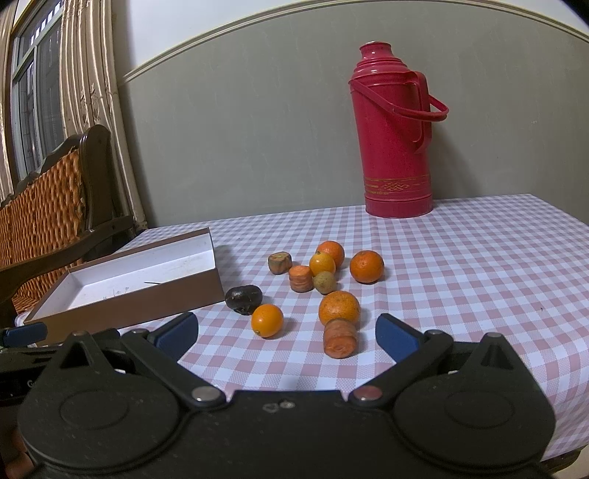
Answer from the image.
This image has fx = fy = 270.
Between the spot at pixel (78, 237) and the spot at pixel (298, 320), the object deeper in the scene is the spot at pixel (78, 237).
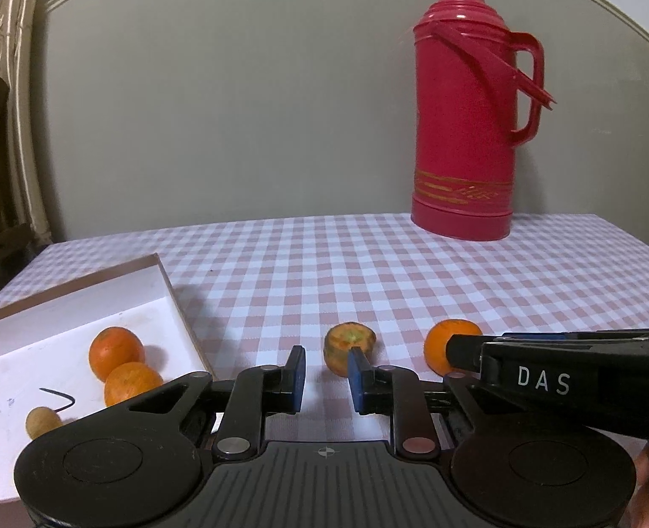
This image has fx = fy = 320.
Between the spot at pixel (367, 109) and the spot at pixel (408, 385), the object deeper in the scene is the spot at pixel (367, 109).
